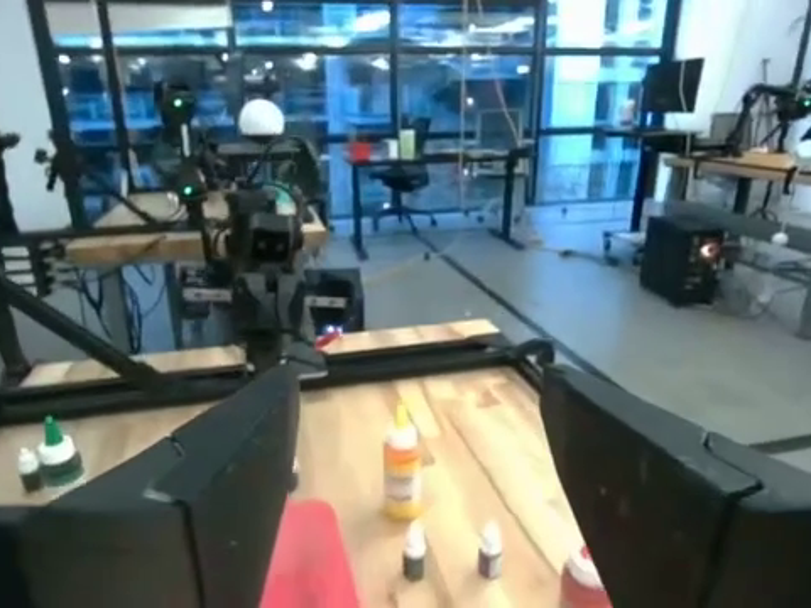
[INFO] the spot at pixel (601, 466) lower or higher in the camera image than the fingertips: Lower
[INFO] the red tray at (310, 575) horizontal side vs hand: Left
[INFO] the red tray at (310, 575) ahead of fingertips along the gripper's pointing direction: 26.2 cm
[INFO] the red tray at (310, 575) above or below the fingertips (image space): Below
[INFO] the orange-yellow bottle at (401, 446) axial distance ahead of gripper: 33.2 cm
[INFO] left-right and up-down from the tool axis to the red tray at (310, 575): 7.3 cm left and 32.9 cm down
